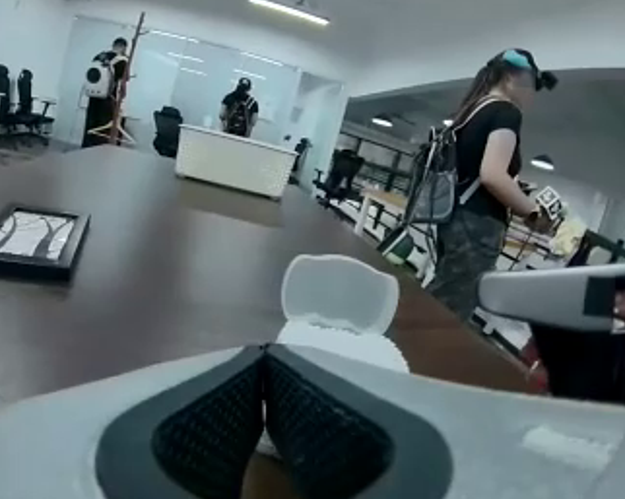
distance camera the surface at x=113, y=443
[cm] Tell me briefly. 4.9 cm.
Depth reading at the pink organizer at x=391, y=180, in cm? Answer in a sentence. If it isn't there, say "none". none
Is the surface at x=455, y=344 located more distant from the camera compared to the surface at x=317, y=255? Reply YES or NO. NO
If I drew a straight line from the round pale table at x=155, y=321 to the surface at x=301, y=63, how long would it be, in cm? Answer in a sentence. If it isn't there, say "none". none
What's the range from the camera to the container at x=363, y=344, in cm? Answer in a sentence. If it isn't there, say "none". The camera is 17.0 cm from the container at x=363, y=344.
